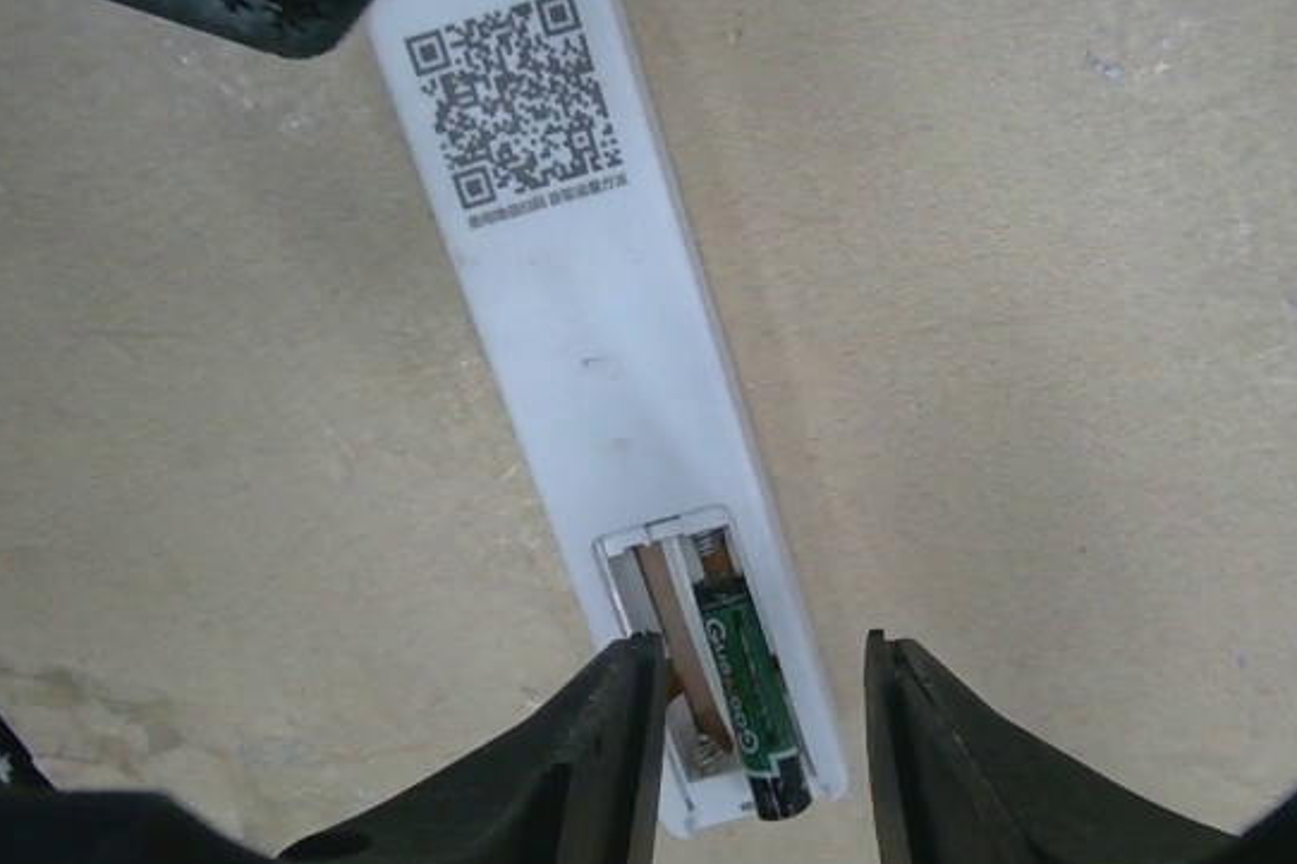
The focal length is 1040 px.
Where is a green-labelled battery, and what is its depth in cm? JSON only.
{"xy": [735, 640], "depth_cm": 17.8}
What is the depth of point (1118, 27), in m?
0.17
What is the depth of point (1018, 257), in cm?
18.1
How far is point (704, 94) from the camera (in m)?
0.17
